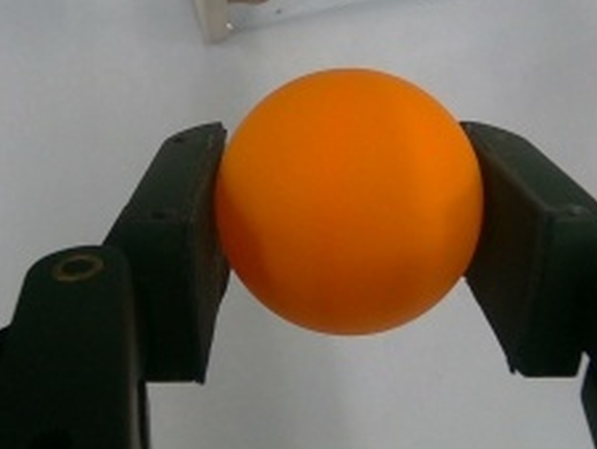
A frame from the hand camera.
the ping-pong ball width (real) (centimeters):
4.2
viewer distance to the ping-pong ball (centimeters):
8.4
